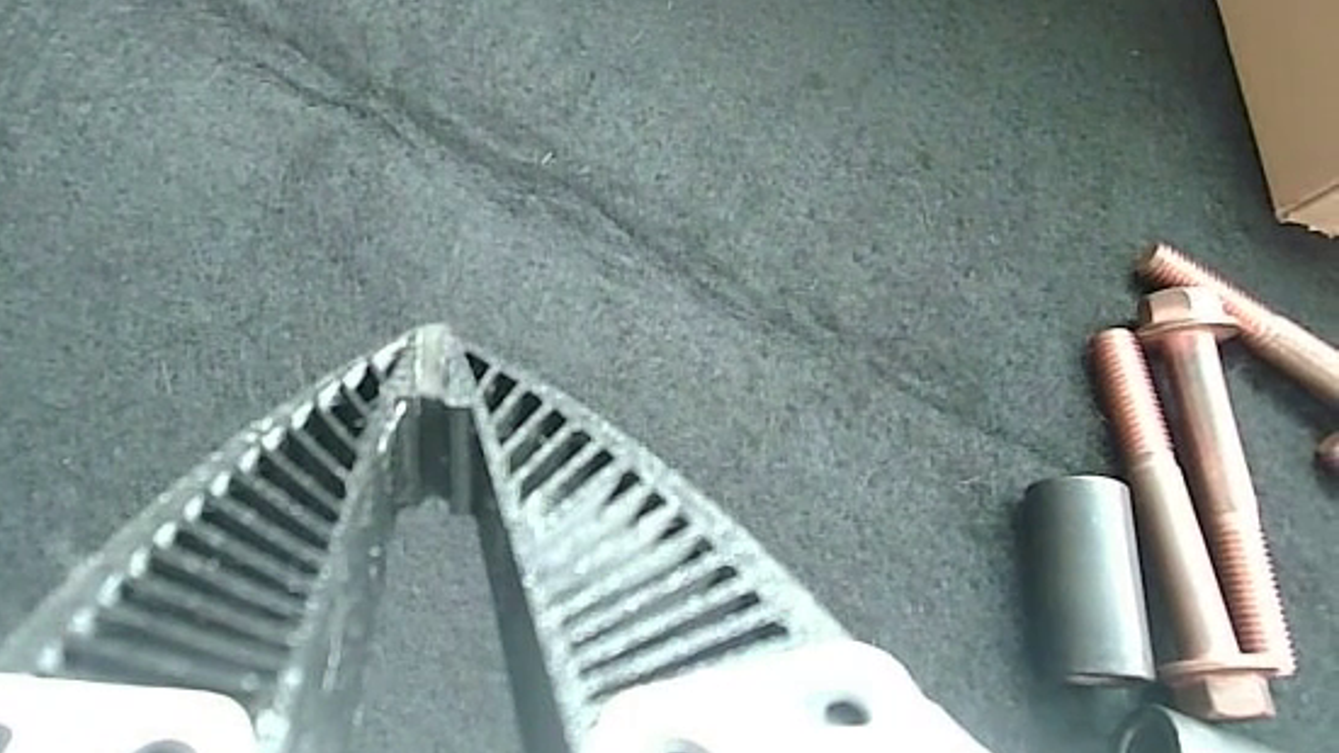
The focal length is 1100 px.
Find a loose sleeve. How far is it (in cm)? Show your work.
Position in the image: (1085, 576)
Opposite edges: (1066, 476), (1096, 685)
Apparent size = √((1096 - 1066)² + (685 - 476)²) = 211 px
Actual size ≈ 3.5 cm
Depth = focal length · actual size / apparent size = 1100 · 3.5 / 211 = 18.2 cm
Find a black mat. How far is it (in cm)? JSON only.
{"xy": [513, 6], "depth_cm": 22.4}
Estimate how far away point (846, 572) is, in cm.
19.0
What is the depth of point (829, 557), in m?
0.19
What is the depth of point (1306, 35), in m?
0.26
